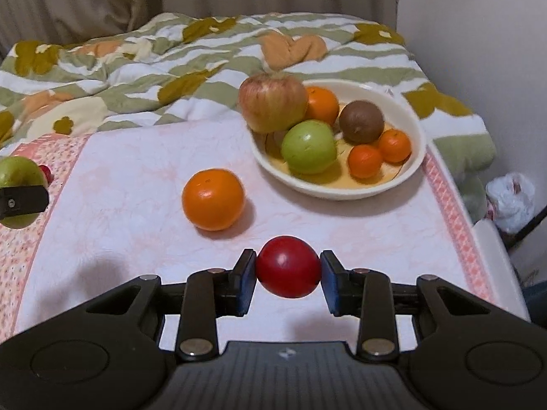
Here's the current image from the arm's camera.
[request] Of the statements the brown kiwi-like fruit @ 361,122 is nearer or the small red fruit @ 288,271 is nearer, regarding closeness to the lens, which one holds?
[reply] the small red fruit is nearer
[request] If a second camera were placed far out along the first camera's view direction, facing back at it, which object would it see as more distant, the brown kiwi-like fruit @ 361,122 or the small red fruit @ 288,271?
[reply] the small red fruit
[request] Viewed in portrait after an anticlockwise quarter-turn, does the brown kiwi-like fruit @ 361,122 lie toward the top or bottom?
[reply] top
